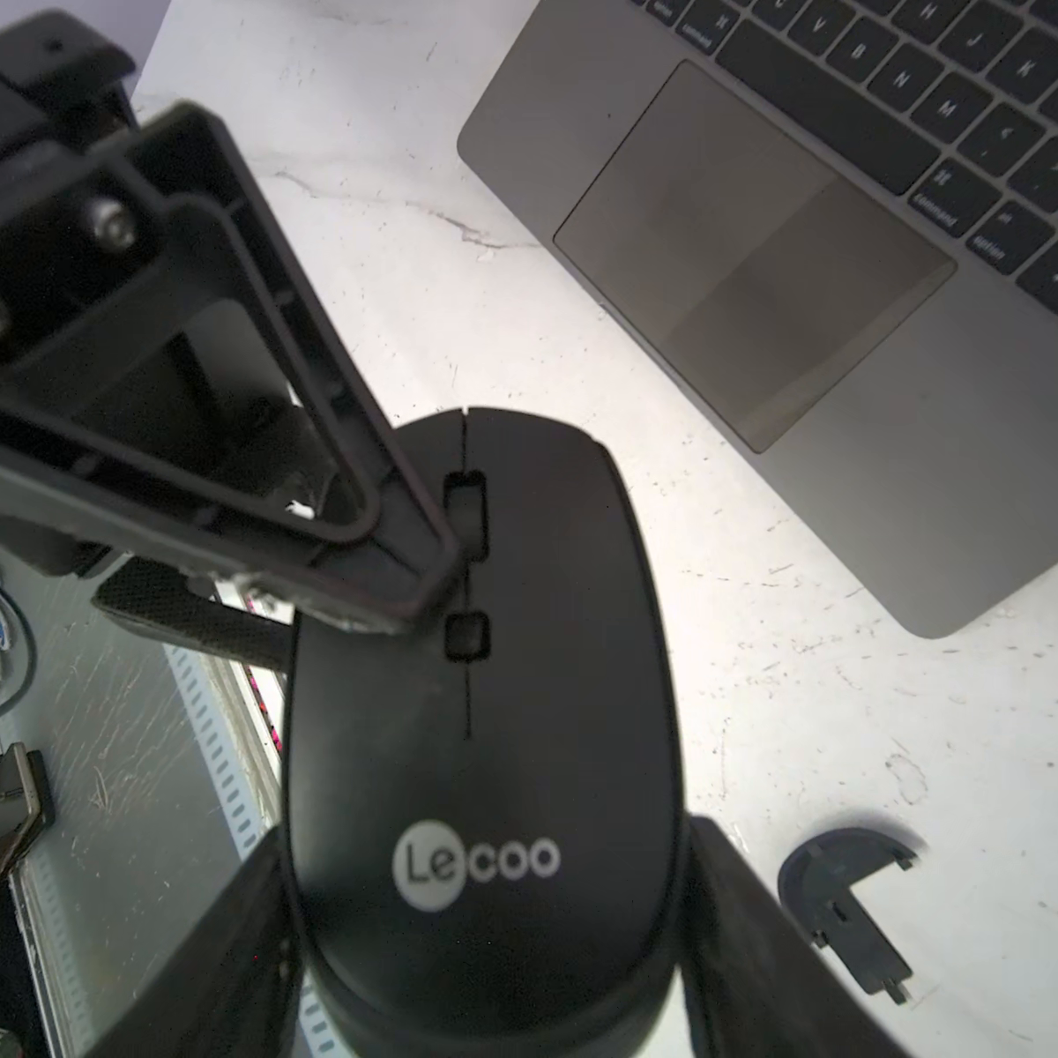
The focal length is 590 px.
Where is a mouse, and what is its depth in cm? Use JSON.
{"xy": [477, 761], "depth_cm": 7.8}
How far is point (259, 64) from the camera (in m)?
0.42
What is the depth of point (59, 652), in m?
0.61
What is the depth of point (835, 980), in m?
0.06
